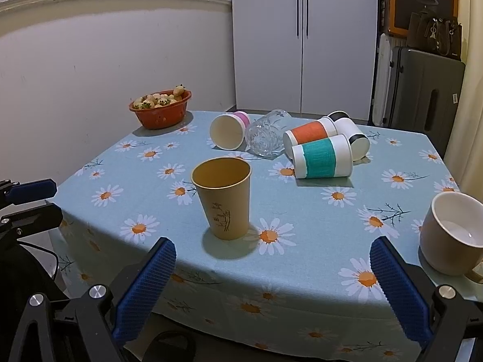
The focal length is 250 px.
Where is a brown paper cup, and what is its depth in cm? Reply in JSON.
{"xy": [224, 197], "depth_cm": 26.1}
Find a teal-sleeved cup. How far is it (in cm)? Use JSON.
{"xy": [322, 157], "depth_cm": 38.4}
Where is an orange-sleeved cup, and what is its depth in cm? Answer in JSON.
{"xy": [311, 132], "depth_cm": 44.9}
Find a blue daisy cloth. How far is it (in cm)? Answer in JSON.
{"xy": [315, 212], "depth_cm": 34.8}
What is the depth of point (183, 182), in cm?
41.7
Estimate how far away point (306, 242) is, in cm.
29.9
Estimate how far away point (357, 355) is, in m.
0.299
